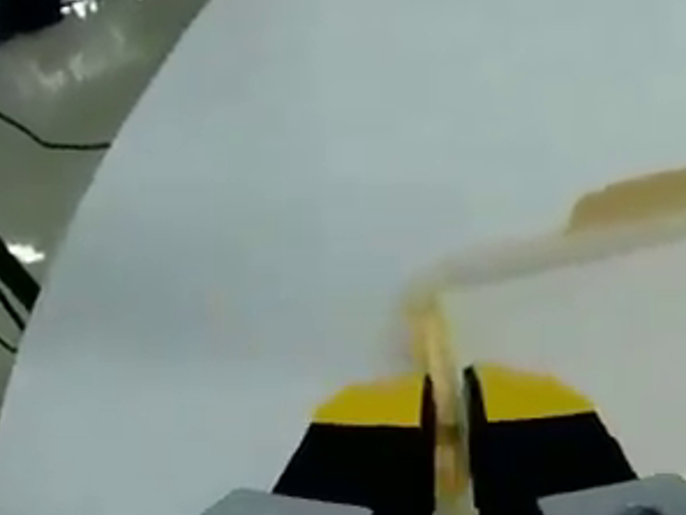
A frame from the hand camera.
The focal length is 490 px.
1. What distance separates the container at (664, 317) from the camera?
~14.1 centimetres.
2. Need to know the nearer one: the spot at pixel (308, 416) or the slick table at (458, 49).
The spot at pixel (308, 416).
3. Find the depth of the spot at pixel (543, 21).
~28.3 centimetres.
4. Which one is closer to the lens, the spot at pixel (287, 75) or the spot at pixel (81, 114), in this image?
The spot at pixel (287, 75).
